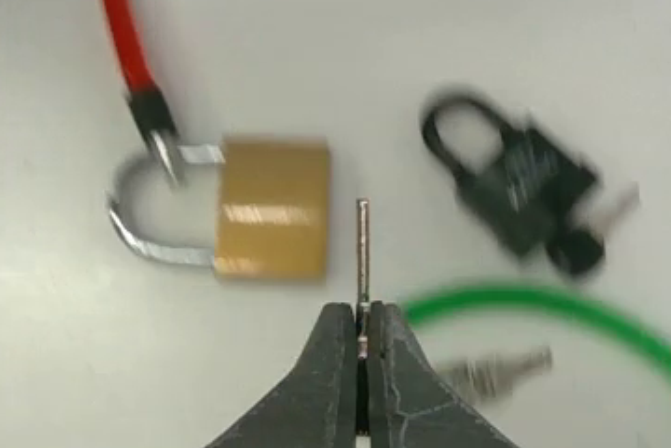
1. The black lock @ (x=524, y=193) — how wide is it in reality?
2.1 in, roughly.
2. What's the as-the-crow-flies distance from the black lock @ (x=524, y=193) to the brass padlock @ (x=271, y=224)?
roughly 4.6 in
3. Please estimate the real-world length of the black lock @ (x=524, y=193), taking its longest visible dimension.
My estimate is 3.5 in.
